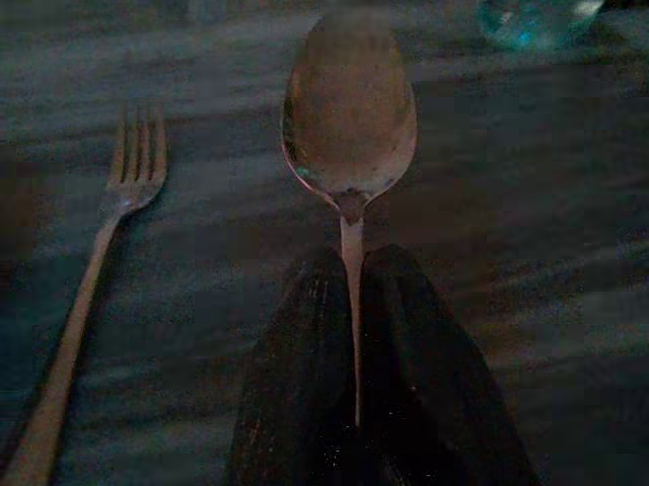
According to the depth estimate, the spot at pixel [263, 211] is 0.13 m from the camera.
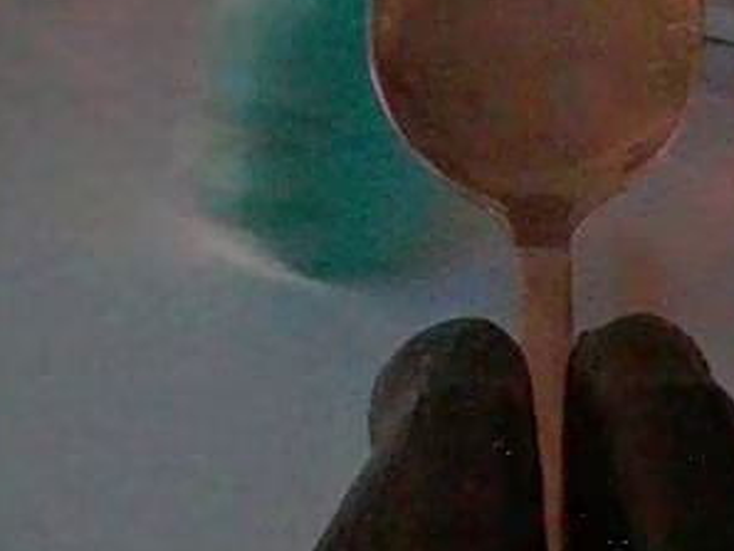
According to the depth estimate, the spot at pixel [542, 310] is 0.11 m from the camera.
